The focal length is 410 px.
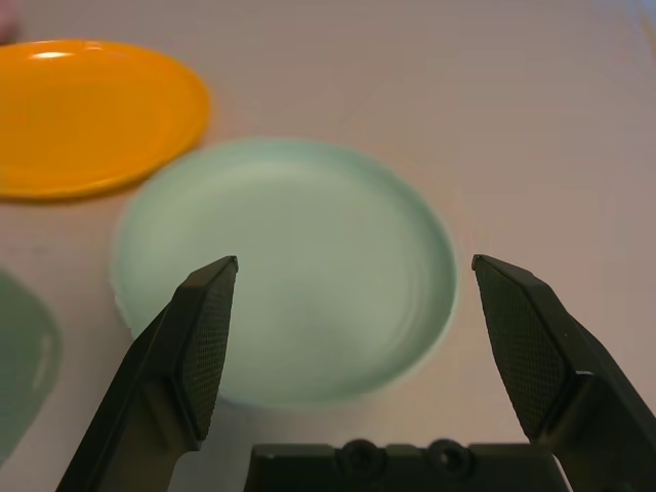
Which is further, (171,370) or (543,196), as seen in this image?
(543,196)

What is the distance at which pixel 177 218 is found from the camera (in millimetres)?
246

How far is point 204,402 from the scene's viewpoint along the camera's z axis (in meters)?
0.091

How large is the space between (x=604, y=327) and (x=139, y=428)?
0.256 metres

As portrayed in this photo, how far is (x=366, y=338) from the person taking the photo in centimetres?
21.3

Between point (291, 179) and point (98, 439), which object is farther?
point (291, 179)

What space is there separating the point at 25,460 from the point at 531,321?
18.9 centimetres

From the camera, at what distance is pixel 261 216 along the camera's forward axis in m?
0.254

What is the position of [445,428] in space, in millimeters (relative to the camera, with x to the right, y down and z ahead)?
(58, 86, 189)

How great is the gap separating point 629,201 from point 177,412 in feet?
1.158

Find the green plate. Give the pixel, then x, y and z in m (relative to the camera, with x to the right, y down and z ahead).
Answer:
(288, 271), at (-0.019, 0.015, 0.231)

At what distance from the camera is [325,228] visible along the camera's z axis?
0.254m

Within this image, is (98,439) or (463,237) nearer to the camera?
(98,439)

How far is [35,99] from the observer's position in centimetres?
30.4

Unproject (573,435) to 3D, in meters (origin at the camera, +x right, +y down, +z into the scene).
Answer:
(0.050, 0.038, 0.080)

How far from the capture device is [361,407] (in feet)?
0.622

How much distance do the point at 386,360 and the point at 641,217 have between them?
0.235 metres

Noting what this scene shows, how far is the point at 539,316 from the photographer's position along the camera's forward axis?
0.293 ft
